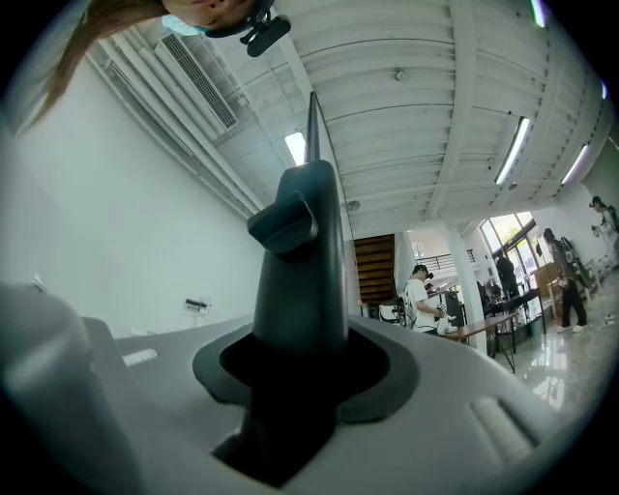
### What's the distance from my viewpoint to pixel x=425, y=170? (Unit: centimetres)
~158.7 centimetres

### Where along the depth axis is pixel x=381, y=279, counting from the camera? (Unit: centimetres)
~348.3 centimetres

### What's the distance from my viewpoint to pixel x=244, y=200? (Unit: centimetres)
~184.6 centimetres

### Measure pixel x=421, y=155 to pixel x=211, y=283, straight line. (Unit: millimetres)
~3021 millimetres

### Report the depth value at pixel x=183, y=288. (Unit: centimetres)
~116.5 centimetres

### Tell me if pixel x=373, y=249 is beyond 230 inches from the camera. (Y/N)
N

